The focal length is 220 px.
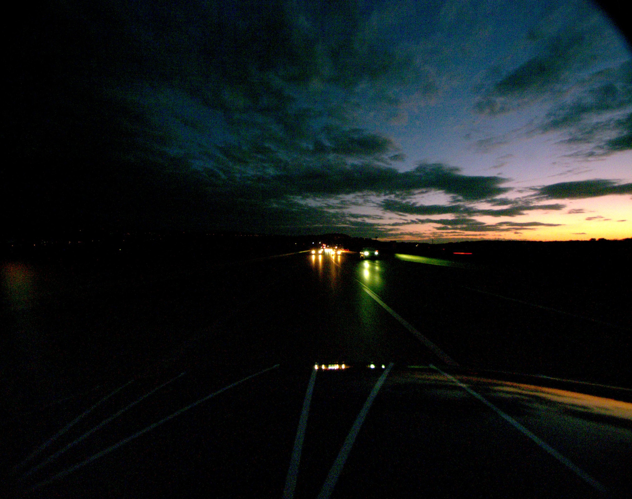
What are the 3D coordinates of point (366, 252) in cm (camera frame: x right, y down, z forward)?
(735, 10, 3333)

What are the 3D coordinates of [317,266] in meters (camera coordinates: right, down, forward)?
(-0.02, 1.35, 21.28)

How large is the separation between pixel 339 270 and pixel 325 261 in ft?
36.2

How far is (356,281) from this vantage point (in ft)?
36.5

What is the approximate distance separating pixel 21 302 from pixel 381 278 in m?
12.5

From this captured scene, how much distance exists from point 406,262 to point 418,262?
4.85 ft

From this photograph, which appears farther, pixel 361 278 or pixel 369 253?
pixel 369 253

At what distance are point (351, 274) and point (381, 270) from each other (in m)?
3.08

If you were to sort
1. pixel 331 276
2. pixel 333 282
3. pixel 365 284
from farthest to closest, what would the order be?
pixel 331 276
pixel 333 282
pixel 365 284

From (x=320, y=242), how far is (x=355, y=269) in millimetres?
47509

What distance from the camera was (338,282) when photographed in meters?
10.8

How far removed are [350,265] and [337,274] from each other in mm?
6659

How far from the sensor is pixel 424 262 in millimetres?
20531

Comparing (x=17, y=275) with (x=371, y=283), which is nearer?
(x=371, y=283)

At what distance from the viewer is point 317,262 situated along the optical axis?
26.8 m

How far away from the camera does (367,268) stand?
1750 centimetres

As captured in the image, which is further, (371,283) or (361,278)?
(361,278)

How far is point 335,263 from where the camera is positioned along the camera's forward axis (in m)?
24.0

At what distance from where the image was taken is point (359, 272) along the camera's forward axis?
584 inches

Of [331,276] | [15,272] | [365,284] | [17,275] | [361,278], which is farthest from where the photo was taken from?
[15,272]

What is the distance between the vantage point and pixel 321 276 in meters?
13.2

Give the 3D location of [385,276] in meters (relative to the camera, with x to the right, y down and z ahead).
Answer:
(3.77, 1.39, 12.32)

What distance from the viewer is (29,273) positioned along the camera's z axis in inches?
897
